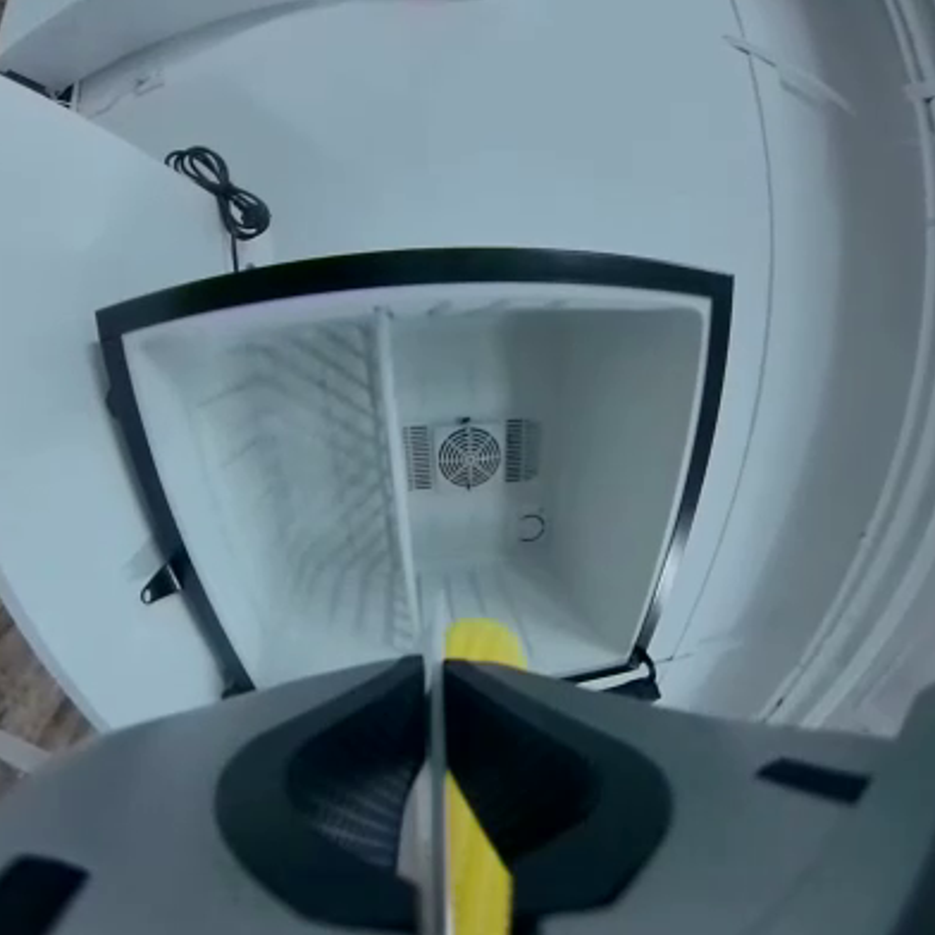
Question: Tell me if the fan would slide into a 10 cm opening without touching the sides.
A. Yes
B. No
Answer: A

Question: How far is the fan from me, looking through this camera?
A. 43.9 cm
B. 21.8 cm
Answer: A

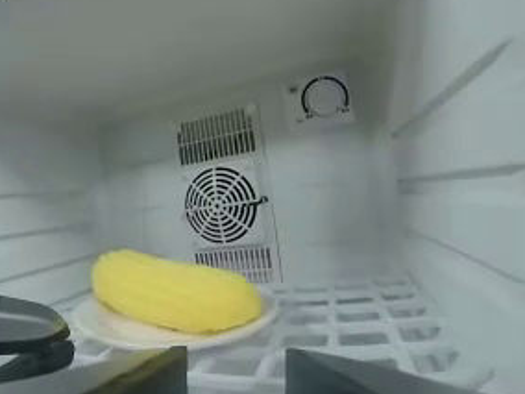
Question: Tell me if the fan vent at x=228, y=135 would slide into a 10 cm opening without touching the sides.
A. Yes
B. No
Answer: A

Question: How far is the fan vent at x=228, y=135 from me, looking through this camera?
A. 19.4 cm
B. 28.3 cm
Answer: B

